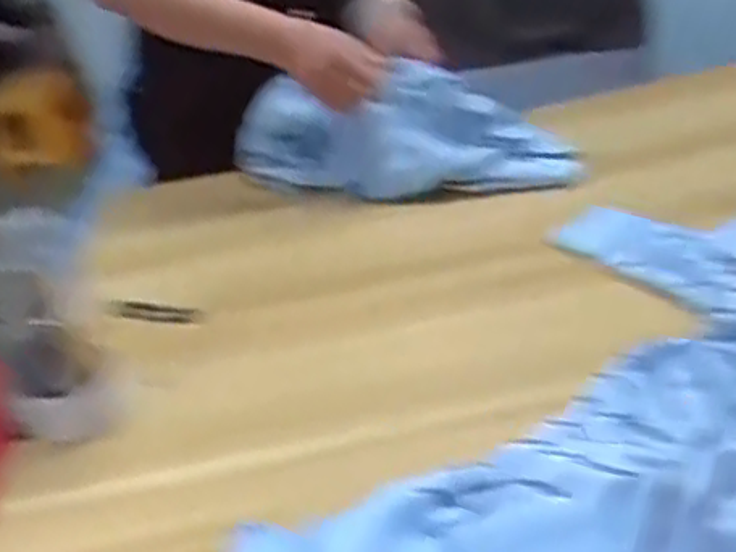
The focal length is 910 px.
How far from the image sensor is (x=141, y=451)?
0.729m

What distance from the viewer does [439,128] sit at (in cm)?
105.4

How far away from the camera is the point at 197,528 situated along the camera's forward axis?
62.8 cm

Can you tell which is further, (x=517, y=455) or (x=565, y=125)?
(x=565, y=125)

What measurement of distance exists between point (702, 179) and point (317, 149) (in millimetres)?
440

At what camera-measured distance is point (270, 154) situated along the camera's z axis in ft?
3.612

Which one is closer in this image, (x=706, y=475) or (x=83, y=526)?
(x=706, y=475)

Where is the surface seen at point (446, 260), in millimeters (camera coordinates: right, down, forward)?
(78, -15, 910)

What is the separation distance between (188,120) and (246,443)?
1.650 ft

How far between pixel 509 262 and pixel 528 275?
0.025 meters

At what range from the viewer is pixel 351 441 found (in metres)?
0.689

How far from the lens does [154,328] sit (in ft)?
2.923

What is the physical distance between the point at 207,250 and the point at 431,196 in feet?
0.904

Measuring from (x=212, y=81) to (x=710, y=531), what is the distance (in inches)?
29.88

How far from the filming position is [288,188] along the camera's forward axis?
1.089 meters

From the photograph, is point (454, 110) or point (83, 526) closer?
point (83, 526)

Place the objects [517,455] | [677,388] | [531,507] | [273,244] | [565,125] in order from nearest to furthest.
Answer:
[531,507] < [517,455] < [677,388] < [273,244] < [565,125]

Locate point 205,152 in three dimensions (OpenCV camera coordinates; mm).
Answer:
(-198, -151, 1114)

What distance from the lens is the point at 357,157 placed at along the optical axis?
1071 mm

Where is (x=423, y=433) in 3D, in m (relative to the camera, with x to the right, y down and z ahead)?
(0.042, 0.119, 0.689)

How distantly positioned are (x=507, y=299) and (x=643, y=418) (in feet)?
0.851

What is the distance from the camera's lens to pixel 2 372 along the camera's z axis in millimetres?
743

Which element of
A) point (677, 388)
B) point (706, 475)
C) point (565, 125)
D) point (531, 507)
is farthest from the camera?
point (565, 125)
